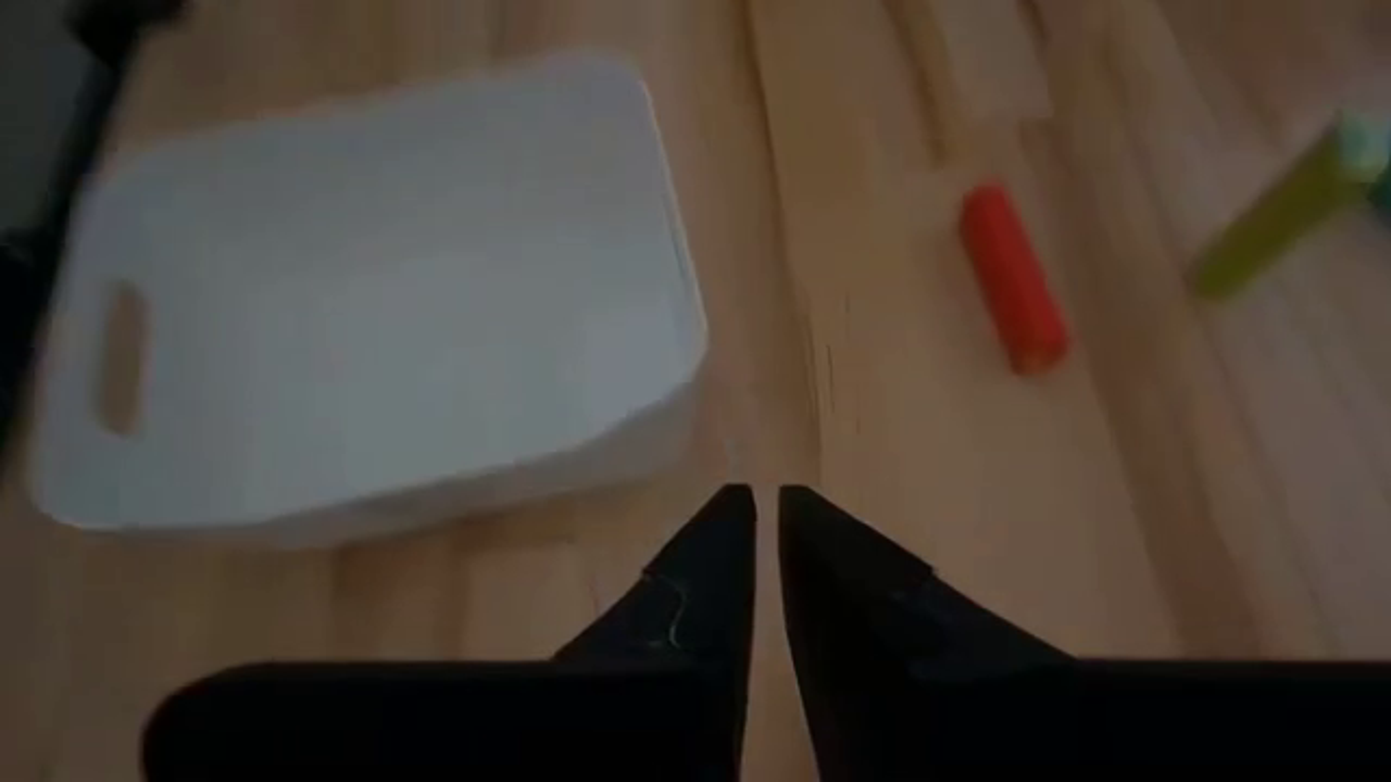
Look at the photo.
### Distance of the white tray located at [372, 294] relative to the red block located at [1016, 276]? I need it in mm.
264

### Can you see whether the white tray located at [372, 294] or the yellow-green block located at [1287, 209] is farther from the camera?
white tray

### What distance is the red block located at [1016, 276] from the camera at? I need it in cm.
27.1

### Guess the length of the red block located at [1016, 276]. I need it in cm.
7.9

